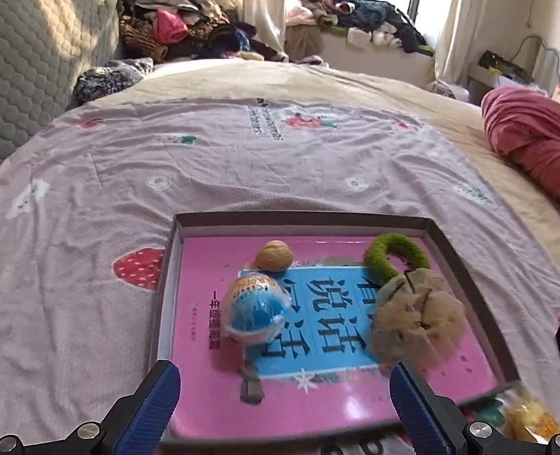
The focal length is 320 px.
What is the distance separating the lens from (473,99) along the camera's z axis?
96.99 inches

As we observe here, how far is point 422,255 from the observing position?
1.056 ft

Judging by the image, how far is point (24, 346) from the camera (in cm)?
20.3

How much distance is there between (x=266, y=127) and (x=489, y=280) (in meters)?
0.463

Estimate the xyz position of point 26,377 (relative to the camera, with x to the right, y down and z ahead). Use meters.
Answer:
(-0.216, 0.113, 0.182)

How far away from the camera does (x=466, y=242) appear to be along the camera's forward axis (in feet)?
1.277

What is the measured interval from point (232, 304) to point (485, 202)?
495 millimetres

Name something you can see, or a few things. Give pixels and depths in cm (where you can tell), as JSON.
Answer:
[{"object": "walnut", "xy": [274, 256], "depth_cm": 29.8}, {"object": "blue toy egg", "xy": [254, 310], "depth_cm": 21.1}, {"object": "rolled pink blanket", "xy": [551, 158]}, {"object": "shallow dark-rimmed tray", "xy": [304, 221], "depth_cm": 35.1}, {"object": "green fuzzy ring", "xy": [399, 249]}, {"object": "beige mesh puff", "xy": [417, 320]}]

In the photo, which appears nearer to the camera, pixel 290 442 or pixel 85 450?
pixel 85 450

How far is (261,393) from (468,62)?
3.295 meters

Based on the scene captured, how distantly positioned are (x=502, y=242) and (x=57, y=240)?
0.598 metres

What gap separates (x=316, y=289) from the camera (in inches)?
11.71

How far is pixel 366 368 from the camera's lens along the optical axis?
0.771 ft

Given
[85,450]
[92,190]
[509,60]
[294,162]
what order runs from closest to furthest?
[85,450] < [92,190] < [294,162] < [509,60]

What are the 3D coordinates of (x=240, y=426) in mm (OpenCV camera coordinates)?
(-29, 137, 190)

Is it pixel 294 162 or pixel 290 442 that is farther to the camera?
pixel 294 162

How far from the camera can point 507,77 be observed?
208.4 cm

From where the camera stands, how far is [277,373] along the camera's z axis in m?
0.227
